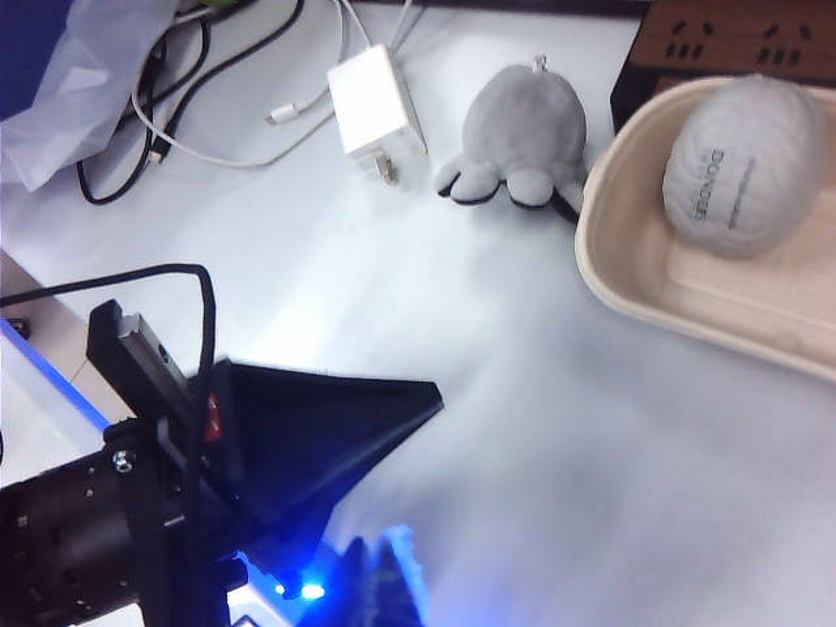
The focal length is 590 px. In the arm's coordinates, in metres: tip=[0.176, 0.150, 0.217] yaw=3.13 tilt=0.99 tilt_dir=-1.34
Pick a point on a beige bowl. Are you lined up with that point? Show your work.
Beige bowl: at (627, 280)
Where the gripper would land if lowered straight down: (563, 558)
Error right in the image ≈ 0.043 m
Error up in the image ≈ 0.124 m
Image right, in the arm's axes = (cos(yaw), sin(yaw)) = (cos(3.13), sin(3.13)) = (-1.000, 0.012)
Image up, in the arm's axes = (-sin(yaw), cos(yaw)) = (-0.012, -1.000)
Move = error right × image right + error up × image up = 0.043 × (-1.000, 0.012) + 0.124 × (-0.012, -1.000) = (-0.044, -0.123) m
Target = tip + move = (0.176, 0.150) + (-0.044, -0.123) = (0.132, 0.027) m
Length of the move = √((-0.044)² + (-0.123)²) = 0.131 m
Lined up (within 0.02 m)? 0.131 ≥ 0.02, so no
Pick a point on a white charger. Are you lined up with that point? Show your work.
White charger: at (375, 110)
Where the gripper would land if lowered straight down: (563, 558)
Error right in the image ≈ -0.086 m
Error up in the image ≈ 0.245 m
Image right, in the arm's axes = (cos(yaw), sin(yaw)) = (cos(3.13), sin(3.13)) = (-1.000, 0.012)
Image up, in the arm's axes = (-sin(yaw), cos(yaw)) = (-0.012, -1.000)
Move = error right × image right + error up × image up = -0.086 × (-1.000, 0.012) + 0.245 × (-0.012, -1.000) = (0.083, -0.246) m
Target = tip + move = (0.176, 0.150) + (0.083, -0.246) = (0.259, -0.096) m
Length of the move = √(0.083² + (-0.246)²) = 0.260 m
Lined up (within 0.02 m)? 0.260 ≥ 0.02, so no
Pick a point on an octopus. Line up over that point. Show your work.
Octopus: at (515, 140)
Where the gripper would land if lowered straight down: (563, 558)
Error right in the image ≈ 0.002 m
Error up in the image ≈ 0.176 m
Image right, in the arm's axes = (cos(yaw), sin(yaw)) = (cos(3.13), sin(3.13)) = (-1.000, 0.012)
Image up, in the arm's axes = (-sin(yaw), cos(yaw)) = (-0.012, -1.000)
Move = error right × image right + error up × image up = 0.002 × (-1.000, 0.012) + 0.176 × (-0.012, -1.000) = (-0.004, -0.176) m
Target = tip + move = (0.176, 0.150) + (-0.004, -0.176) = (0.172, -0.026) m
Length of the move = √((-0.004)² + (-0.176)²) = 0.176 m
Already lined up (within 0.02 m)? 0.176 ≥ 0.02, so no
